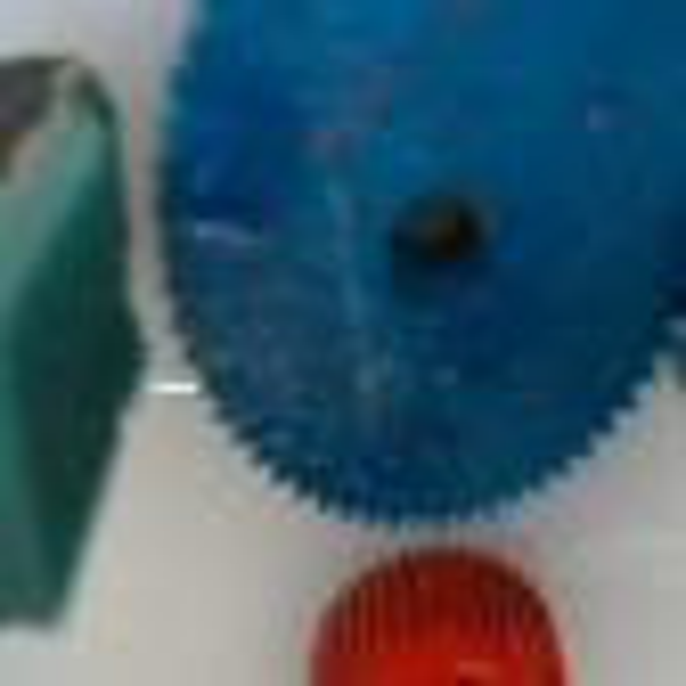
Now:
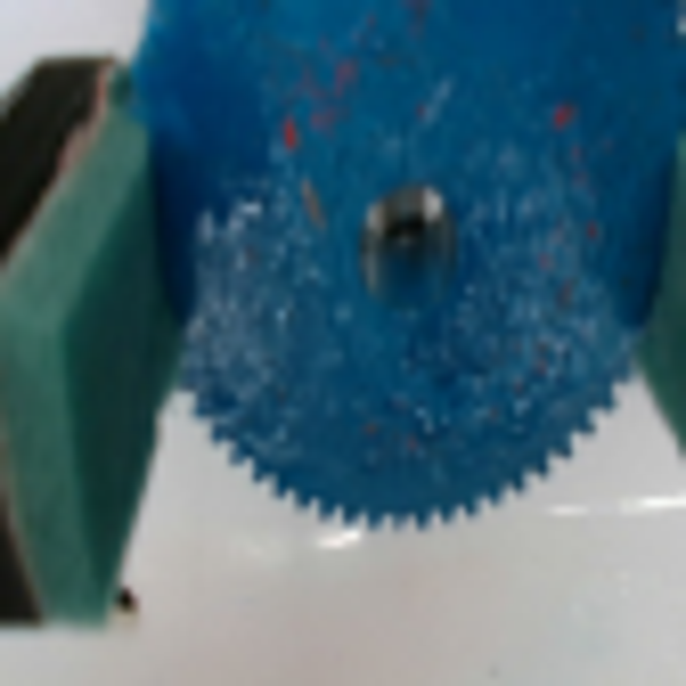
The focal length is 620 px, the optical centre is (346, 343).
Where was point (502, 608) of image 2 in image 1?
out of view
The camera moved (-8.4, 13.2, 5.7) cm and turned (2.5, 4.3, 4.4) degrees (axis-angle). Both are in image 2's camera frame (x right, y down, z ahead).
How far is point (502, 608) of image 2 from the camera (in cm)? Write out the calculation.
Same point in image 1: out of view, so can't triangulate
Depth ≈ 34.7 cm
